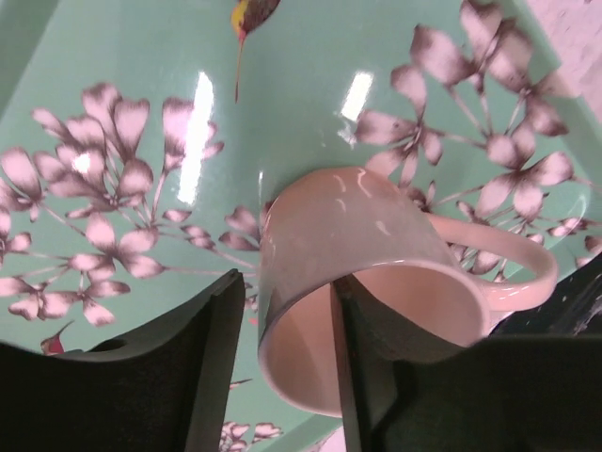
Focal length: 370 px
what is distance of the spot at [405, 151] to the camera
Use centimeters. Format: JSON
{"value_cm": 19.2}
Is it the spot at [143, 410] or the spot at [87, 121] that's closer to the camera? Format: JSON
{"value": "spot at [143, 410]"}
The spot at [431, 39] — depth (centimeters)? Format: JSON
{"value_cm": 16.4}
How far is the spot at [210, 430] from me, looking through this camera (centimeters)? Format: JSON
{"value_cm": 9.0}
